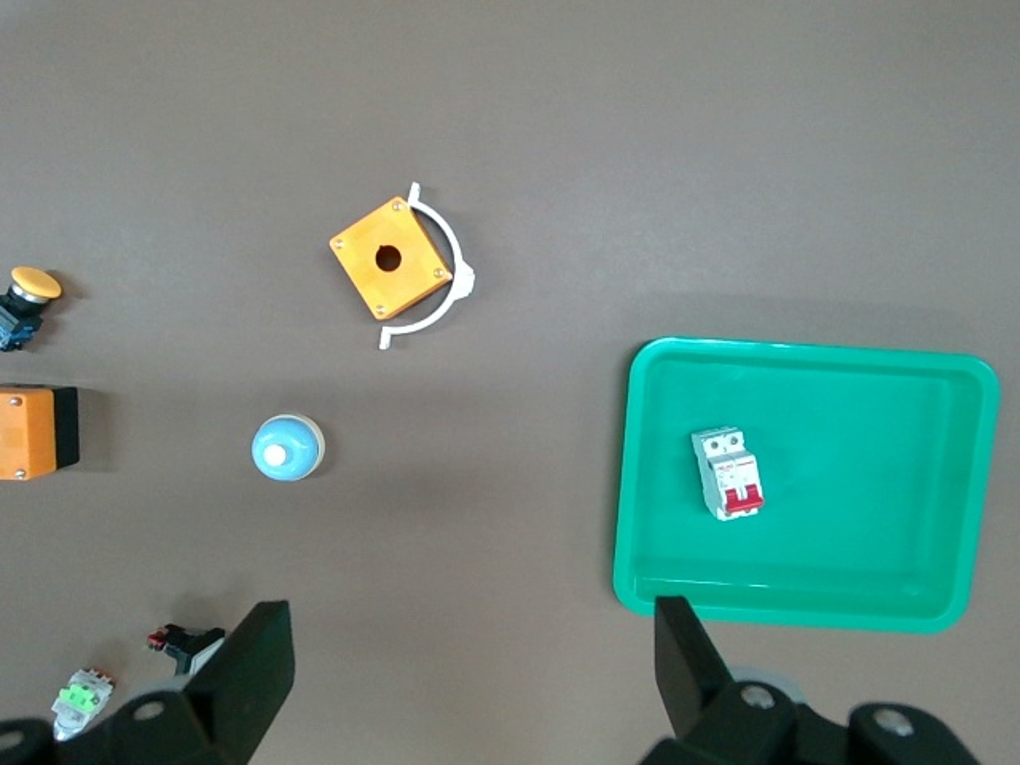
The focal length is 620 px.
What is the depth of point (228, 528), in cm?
60.7
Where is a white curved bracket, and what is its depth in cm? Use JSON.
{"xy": [462, 286], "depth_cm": 56.2}
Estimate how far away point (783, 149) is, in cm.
55.5
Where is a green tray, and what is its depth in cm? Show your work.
Pixel: (869, 442)
Edge pixels: (621, 473), (984, 496)
Size in pixels = √((984 - 621)² + (496 - 473)²) = 364 px
Real size ≈ 33.4 cm
Distance = focal length · real size / size in pixels = 620 · 33.4 / 364 = 56.9 cm
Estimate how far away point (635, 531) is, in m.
0.583
